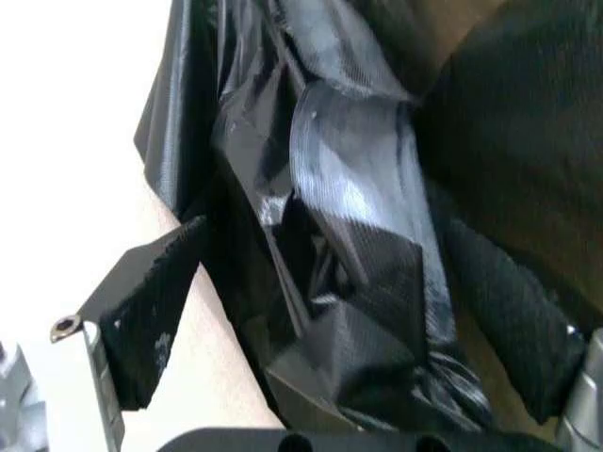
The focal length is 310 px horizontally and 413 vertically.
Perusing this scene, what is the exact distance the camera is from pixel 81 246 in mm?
183

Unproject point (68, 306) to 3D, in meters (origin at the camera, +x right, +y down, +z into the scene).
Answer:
(-0.138, 0.034, 0.181)

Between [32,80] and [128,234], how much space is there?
0.08 metres

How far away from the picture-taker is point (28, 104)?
167mm

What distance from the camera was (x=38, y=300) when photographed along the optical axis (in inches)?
6.78

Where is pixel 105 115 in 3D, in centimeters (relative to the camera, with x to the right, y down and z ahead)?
(-12.1, -5.3, 18.8)

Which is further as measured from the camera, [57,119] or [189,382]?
[189,382]

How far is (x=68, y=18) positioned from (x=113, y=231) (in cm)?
9.6

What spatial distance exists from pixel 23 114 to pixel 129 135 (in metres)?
0.05

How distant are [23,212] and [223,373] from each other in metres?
0.15

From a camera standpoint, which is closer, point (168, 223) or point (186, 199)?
point (186, 199)

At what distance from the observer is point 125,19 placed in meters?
0.19

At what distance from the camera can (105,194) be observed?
190 mm

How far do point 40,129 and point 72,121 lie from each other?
0.051ft

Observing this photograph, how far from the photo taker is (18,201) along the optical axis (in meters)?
0.17

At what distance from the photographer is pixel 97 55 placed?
185 mm

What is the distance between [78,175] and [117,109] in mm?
38

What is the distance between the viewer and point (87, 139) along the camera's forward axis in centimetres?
18.3

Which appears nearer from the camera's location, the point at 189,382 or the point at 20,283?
the point at 20,283

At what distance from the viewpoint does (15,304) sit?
0.17m

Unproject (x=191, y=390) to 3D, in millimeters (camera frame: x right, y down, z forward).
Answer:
(-81, 91, 229)
